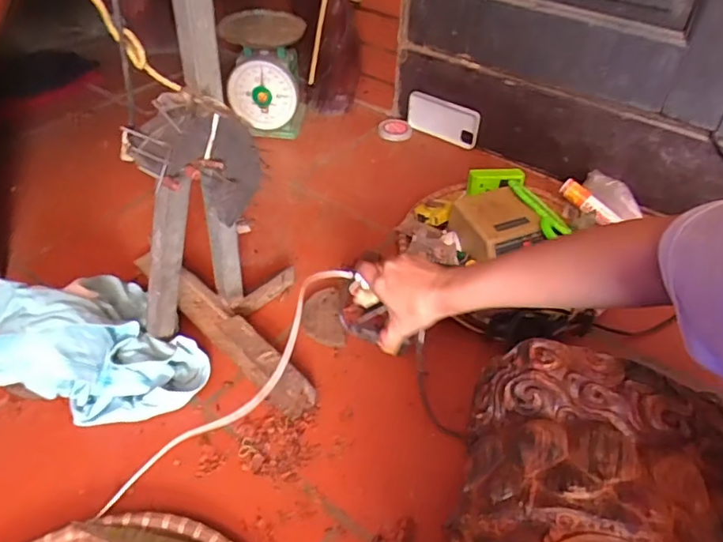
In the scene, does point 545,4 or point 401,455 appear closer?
point 401,455

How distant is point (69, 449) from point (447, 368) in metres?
0.442

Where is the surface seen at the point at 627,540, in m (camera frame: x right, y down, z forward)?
(0.179, 0.181, 0.350)

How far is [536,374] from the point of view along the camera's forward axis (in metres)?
0.441

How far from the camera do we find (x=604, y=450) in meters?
0.382

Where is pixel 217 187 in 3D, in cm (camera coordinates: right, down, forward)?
(-15.1, -8.8, 57.0)

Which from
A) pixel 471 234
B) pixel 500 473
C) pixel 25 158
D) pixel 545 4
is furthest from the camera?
pixel 25 158

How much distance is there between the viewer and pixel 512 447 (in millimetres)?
416

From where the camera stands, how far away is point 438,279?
0.551 m

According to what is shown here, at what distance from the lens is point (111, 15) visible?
68.5cm

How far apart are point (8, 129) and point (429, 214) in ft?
2.538

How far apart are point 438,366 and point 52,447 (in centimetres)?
44.9

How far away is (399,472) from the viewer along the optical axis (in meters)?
0.592

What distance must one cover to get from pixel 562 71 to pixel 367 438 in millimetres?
736

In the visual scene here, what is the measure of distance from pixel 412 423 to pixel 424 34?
2.529 ft

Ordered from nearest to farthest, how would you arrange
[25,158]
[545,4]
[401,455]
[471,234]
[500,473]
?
1. [500,473]
2. [401,455]
3. [471,234]
4. [545,4]
5. [25,158]

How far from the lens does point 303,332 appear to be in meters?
0.716

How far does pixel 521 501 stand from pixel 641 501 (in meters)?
0.080

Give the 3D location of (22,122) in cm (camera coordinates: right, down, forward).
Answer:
(-63.0, -27.6, 102.7)

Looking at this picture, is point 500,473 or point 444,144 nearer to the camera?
point 500,473

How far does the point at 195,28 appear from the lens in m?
0.482

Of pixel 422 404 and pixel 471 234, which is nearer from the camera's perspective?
pixel 422 404

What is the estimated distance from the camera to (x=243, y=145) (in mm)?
545
